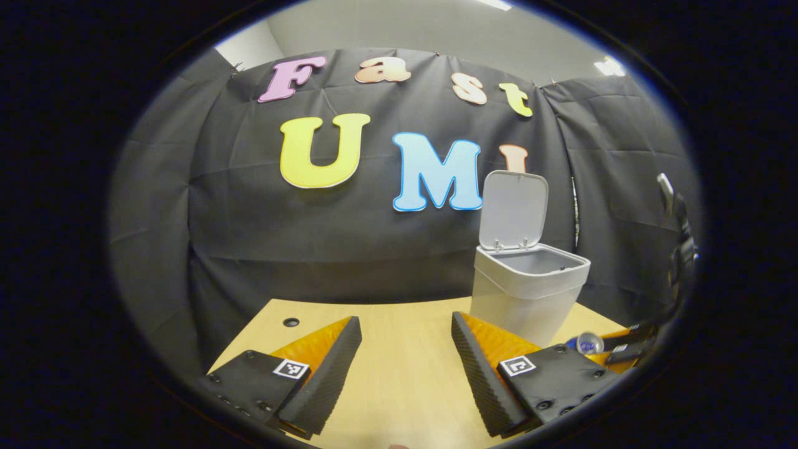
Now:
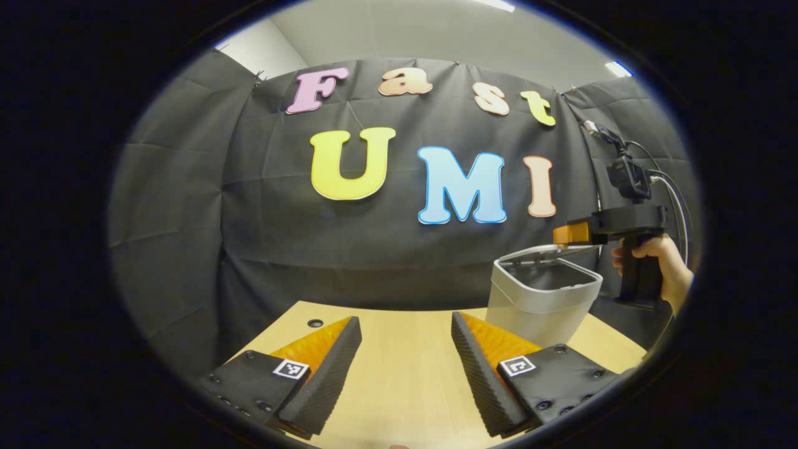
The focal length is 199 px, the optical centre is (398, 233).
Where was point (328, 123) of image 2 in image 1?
[301, 110]
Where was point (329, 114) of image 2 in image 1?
[302, 101]
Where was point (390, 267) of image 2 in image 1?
[365, 258]
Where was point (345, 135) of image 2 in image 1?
[317, 121]
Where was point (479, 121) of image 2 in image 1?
[456, 110]
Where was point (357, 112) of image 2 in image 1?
[331, 99]
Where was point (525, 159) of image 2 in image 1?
[501, 148]
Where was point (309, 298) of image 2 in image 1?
[282, 295]
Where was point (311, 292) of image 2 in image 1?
[284, 289]
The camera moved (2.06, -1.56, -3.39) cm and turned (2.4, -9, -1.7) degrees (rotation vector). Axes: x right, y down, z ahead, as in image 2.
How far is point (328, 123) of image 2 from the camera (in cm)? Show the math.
In image 1: (301, 110)
Lens distortion: too large to triangulate
Depth ≈ 72.4 cm
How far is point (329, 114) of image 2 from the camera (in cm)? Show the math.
In image 1: (302, 101)
Lens distortion: too large to triangulate
Depth ≈ 72.1 cm
